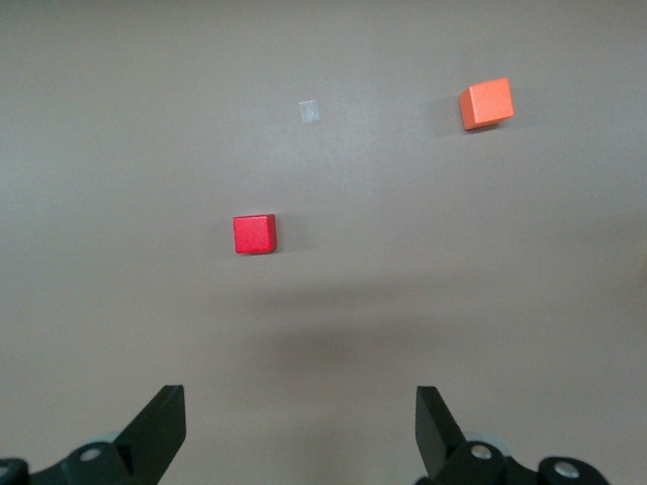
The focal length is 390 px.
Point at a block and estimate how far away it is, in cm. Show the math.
Pixel: (486, 101)
Opposite edges: (461, 108), (510, 98)
Apparent span = √((510 - 461)² + (108 - 98)²) = 50 px
True span ≈ 6.1 cm
Distance = focal length × true span / apparent span = 390 × 6.1 / 50 = 47.6 cm
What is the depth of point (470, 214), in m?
0.560
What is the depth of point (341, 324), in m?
0.587
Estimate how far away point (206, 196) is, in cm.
57.6
